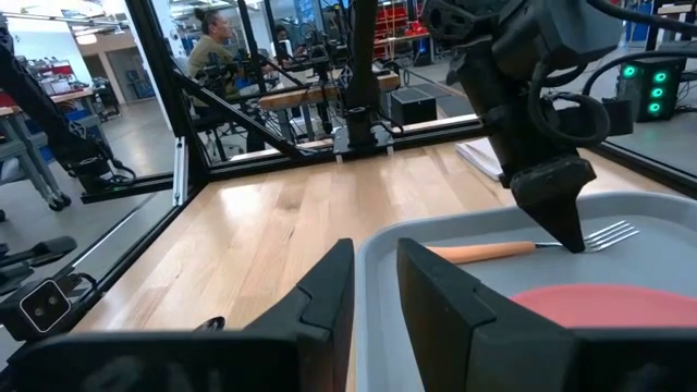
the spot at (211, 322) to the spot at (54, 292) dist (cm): 20.0
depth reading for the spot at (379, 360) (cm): 25.2
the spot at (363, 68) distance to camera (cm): 65.5
